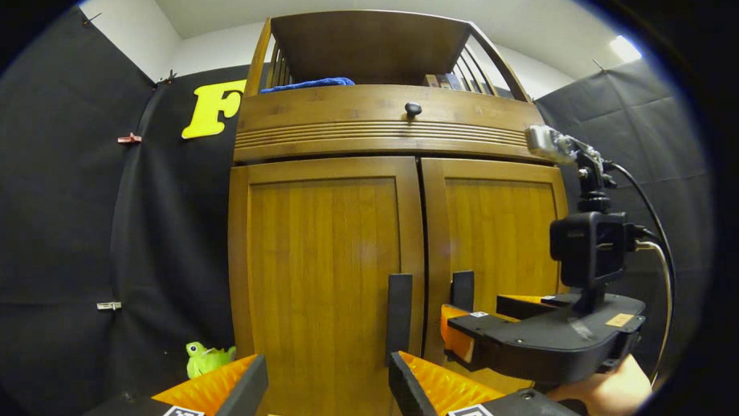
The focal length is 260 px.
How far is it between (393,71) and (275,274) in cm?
84.6

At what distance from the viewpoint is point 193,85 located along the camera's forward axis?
0.847 m

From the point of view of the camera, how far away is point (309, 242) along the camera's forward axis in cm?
34.8

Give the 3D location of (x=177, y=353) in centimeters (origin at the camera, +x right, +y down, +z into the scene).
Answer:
(-70.8, 61.6, 61.2)

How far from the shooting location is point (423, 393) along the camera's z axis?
8.6 centimetres

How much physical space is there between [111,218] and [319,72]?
3.140ft

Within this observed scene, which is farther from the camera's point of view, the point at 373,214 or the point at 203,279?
the point at 203,279

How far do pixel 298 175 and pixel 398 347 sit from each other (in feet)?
1.005

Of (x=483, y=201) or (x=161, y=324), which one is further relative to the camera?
(x=161, y=324)

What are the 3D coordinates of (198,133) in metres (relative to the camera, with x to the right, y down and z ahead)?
(-0.634, -0.350, 0.794)

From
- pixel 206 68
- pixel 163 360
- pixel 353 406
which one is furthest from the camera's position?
pixel 206 68

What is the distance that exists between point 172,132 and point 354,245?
952 millimetres

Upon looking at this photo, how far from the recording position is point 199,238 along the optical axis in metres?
0.736

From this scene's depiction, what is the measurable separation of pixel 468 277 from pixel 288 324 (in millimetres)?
267

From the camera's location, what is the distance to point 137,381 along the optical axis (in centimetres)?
44.0

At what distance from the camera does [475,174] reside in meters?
0.381

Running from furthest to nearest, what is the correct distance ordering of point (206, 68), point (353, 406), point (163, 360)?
point (206, 68)
point (163, 360)
point (353, 406)

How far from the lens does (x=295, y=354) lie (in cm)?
31.4

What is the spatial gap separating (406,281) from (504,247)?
7.05 inches

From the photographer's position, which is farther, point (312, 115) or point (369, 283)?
point (312, 115)

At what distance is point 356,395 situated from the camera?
31.1 cm

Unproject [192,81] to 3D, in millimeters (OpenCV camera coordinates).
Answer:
(-774, -715, 854)

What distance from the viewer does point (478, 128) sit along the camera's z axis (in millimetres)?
405
